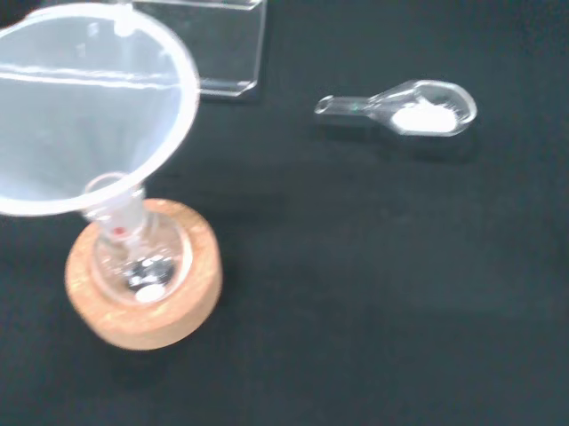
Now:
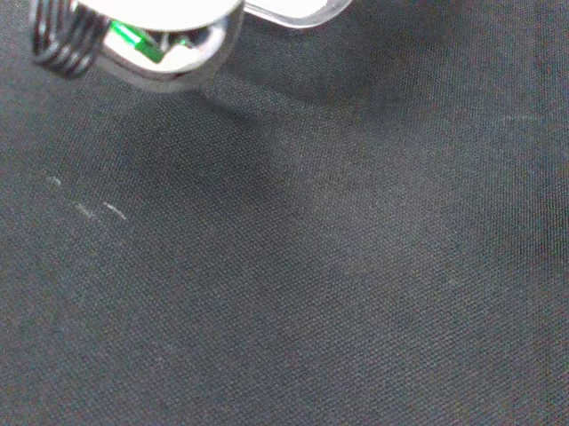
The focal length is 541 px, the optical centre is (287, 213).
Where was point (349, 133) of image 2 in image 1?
[477, 178]
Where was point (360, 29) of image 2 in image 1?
[471, 137]
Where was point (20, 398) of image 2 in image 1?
[398, 274]
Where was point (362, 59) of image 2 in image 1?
[475, 150]
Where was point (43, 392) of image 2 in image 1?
[404, 272]
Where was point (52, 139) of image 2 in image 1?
[375, 195]
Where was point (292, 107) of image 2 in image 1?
[453, 172]
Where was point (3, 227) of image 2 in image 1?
[371, 225]
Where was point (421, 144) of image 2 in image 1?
[506, 179]
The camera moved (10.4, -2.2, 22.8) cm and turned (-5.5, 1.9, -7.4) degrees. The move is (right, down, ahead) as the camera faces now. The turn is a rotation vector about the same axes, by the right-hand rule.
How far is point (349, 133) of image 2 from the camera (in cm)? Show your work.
Match in image 1: (477, 178)
Lens distortion: small
Without the rotation = (477, 178) rotated by (5.5, -1.9, 7.4) degrees = (465, 150)
Parallax in x = 465 - 349 = 116 px
Pixels from centre = 465 - 287 = 178 px
Depth = (focal length * move right - pixels from centre * move ahead) / parallax = (541 * 10.4 - 178 * 22.8) / 116 = (5626.4 - 4058.4) / 116 = 1568 / 116 = 13.5 cm
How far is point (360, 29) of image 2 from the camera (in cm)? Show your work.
Match in image 1: (471, 137)
Lens distortion: small
Without the rotation = (471, 137) rotated by (5.5, -1.9, 7.4) degrees = (466, 108)
Parallax in x = 466 - 360 = 106 px
Pixels from centre = 466 - 287 = 179 px
Depth = (focal length * move right - pixels from centre * move ahead) / parallax = (541 * 10.4 - 179 * 22.8) / 106 = (5626.4 - 4081.2) / 106 = 1545.2 / 106 = 14.6 cm
